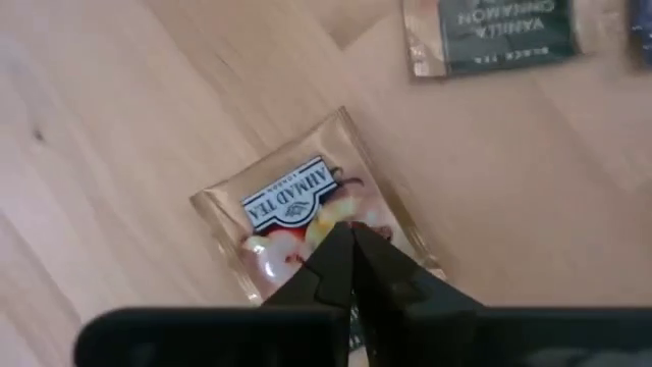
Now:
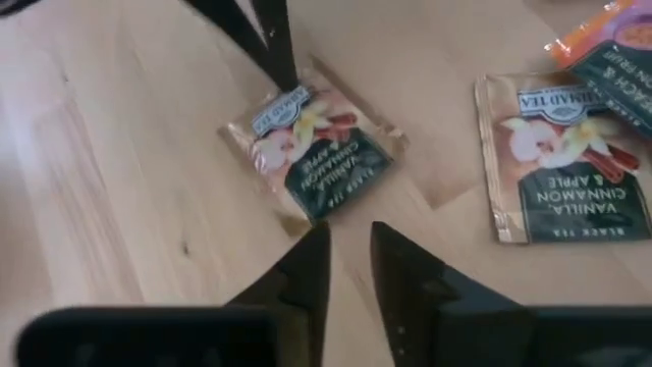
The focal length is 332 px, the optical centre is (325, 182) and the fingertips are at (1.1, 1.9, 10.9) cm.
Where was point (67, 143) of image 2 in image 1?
out of view
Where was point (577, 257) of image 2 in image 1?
[498, 87]
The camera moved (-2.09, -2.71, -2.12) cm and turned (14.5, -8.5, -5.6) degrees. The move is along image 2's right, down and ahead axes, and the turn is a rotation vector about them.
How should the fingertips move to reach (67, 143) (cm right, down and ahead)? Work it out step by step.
Match in image 1: out of view, so can't triangulate
Estimated depth ≈ 19.9 cm
Right of the camera = (x − centre x) × depth ÷ focal length = (67 − 325) × 19.9 ÷ 332 = -15.5 cm
Down from the camera = (y − centre y) × depth ÷ focal length = (143 − 182) × 19.9 ÷ 332 = -2.3 cm
From the fingertips = (right, down, depth) − fingertips = (-15.5, -2.3, 19.9) − (1.1, 1.9, 10.9) = (-16.6, -4.2, 9.0) cm
Would closing now pinch that exact spot? no
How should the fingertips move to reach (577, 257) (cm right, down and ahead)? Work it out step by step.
Match in image 1: (498, 87)
Lens distortion: small
With the camera's turn undone = (498, 87) rotated by (-14.5, 8.5, 5.6) degrees = (564, 189)
Shift in y = 189 − 257 = -68 px
Pixels from centre = 189 − 182 = 7 px
Depth = (focal length × move down − pixels from centre × move ahead) ÷ shift = (332 × (-2.71) − 7 × (-2.12)) ÷ (-68) = (-899.72 − (-14.84)) ÷ (-68) = -884.88 ÷ (-68) = 13.0 cm
Right of the camera = (x − centre x) × depth ÷ focal length = (577 − 325) × 13.0 ÷ 332 = 9.9 cm
Down from the camera = (y − centre y) × depth ÷ focal length = (257 − 182) × 13.0 ÷ 332 = 2.9 cm
From the fingertips = (right, down, depth) − fingertips = (9.9, 2.9, 13.0) − (1.1, 1.9, 10.9) = (8.8, 1.0, 2.1) cm
Would closing now pinch that exact spot? no
